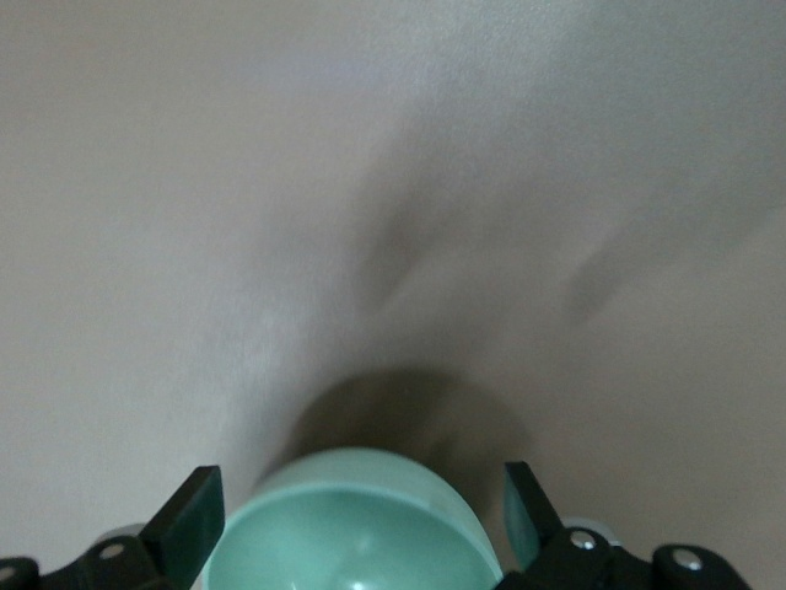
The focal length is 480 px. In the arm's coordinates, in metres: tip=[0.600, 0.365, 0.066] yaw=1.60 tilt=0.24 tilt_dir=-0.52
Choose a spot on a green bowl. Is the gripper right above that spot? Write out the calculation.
Green bowl: at (348, 519)
Where the gripper would land: (390, 376)
Offset right in the picture ≈ -0.021 m
Offset up in the picture ≈ -0.072 m
Picture right, in the arm's axes = (cos(yaw), sin(yaw)) = (cos(1.60), sin(1.60)) = (-0.029, 1.000)
Picture up, in the arm's axes = (-sin(yaw), cos(yaw)) = (-1.000, -0.029)
Move = offset right × picture right + offset up × picture up = -0.021 × (-0.029, 1.000) + (-0.072) × (-1.000, -0.029) = (0.073, -0.019) m
Goal = tip + move = (0.600, 0.365) + (0.073, -0.019) = (0.673, 0.346) m
Distance to move = √(0.073² + (-0.019)²) = 0.075 m
Lined up (within 0.02 m)? 0.075 ≥ 0.02, so no
